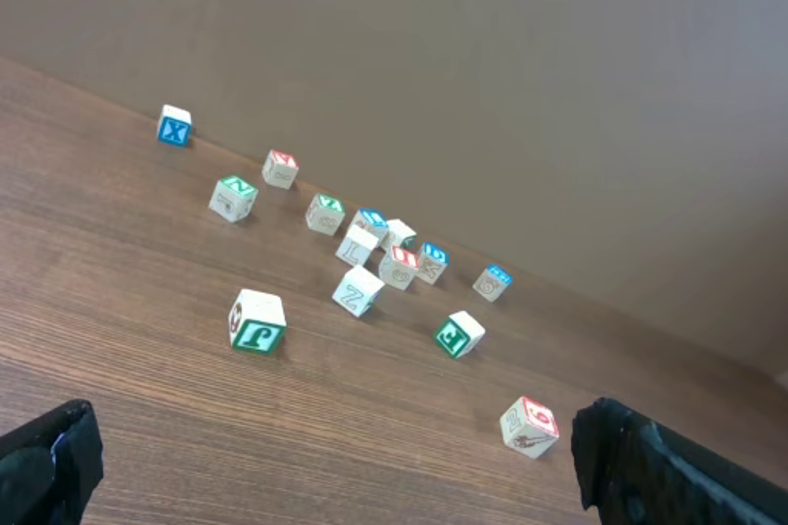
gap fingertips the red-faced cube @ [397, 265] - 16.3 inches
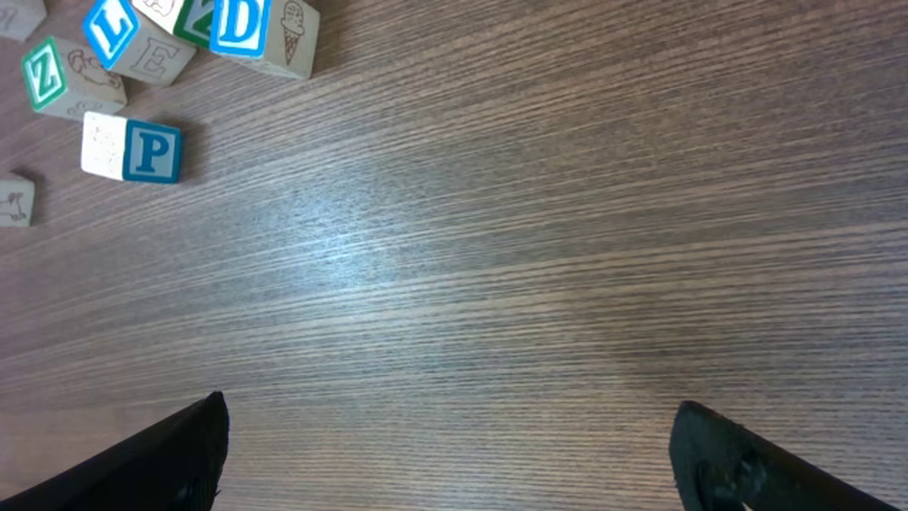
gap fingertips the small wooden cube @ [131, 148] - 8.4 inches
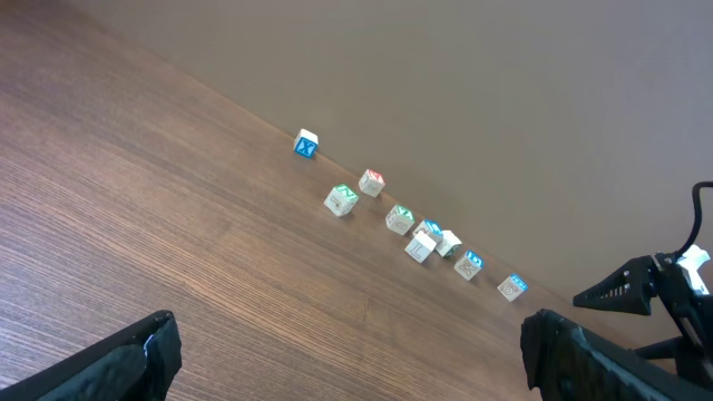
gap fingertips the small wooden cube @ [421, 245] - 16.6 inches
